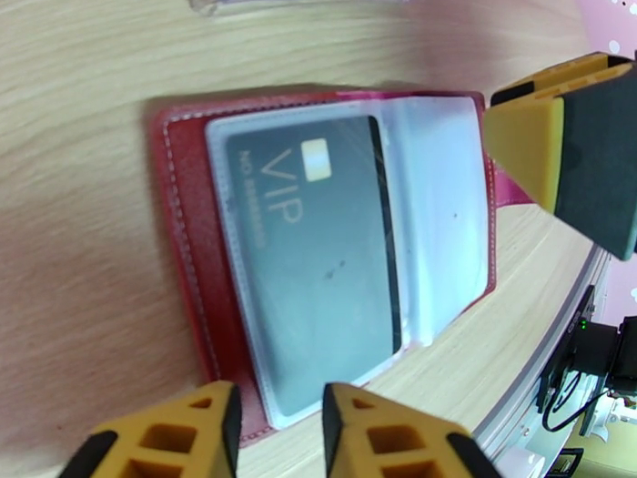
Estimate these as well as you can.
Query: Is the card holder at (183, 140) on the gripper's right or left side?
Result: Left
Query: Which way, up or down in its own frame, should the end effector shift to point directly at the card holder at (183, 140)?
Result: Up
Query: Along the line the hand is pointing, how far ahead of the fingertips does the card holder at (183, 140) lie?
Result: 3.1 cm
